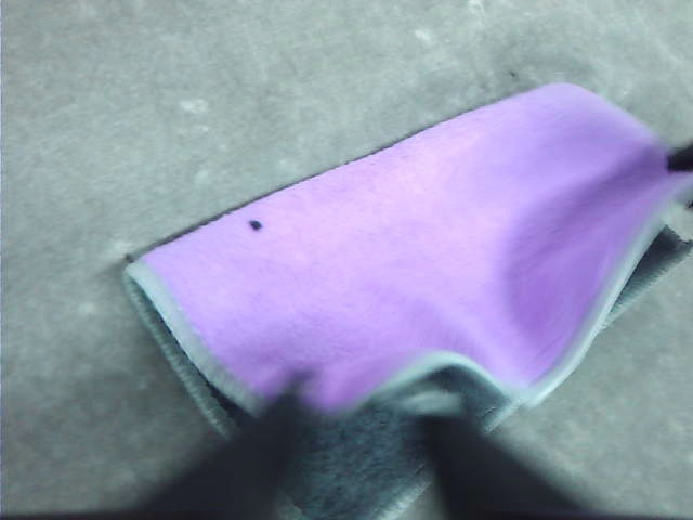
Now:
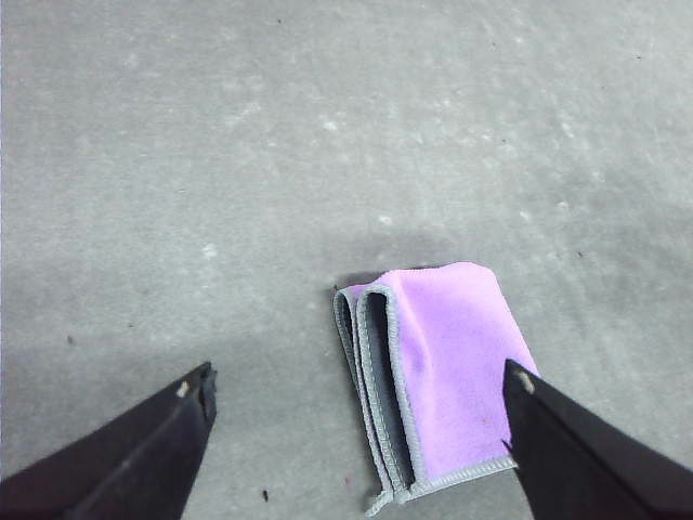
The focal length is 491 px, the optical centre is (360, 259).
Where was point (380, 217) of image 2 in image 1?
[182, 103]
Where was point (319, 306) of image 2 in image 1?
[105, 302]
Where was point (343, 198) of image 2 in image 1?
[102, 87]
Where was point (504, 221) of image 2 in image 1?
[393, 54]
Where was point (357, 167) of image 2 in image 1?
[116, 20]
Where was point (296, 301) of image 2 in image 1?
[54, 312]
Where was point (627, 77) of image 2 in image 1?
out of view
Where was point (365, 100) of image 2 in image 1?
out of view
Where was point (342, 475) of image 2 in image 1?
out of view
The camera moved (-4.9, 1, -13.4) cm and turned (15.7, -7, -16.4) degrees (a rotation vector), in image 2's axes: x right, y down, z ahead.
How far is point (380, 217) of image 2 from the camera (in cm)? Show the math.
Same point in image 1: (182, 103)
Lens distortion: small
Without the rotation = (182, 103) rotated by (-15.7, 7, 16.4) degrees = (283, 212)
Disparity in x = 283 − 380 = -97 px
Pixels from centre = 283 − 360 = -77 px
Depth = (focal length × move right − pixels from centre × move ahead) ÷ disparity = (491 × (-4.9) − (-77) × (-13.4)) ÷ (-97) = (-2405.9 − 1031.8) ÷ (-97) = -3437.7 ÷ (-97) = 35.4 cm
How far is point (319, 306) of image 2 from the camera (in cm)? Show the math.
Same point in image 1: (105, 302)
Lens distortion: small
Without the rotation = (105, 302) rotated by (-15.7, 7, 16.4) degrees = (147, 369)
Disparity in x = 147 − 319 = -172 px
Pixels from centre = 147 − 360 = -213 px
Depth = (focal length × move right − pixels from centre × move ahead) ÷ disparity = (491 × (-4.9) − (-213) × (-13.4)) ÷ (-172) = (-2405.9 − 2854.2) ÷ (-172) = -5260.1 ÷ (-172) = 30.6 cm
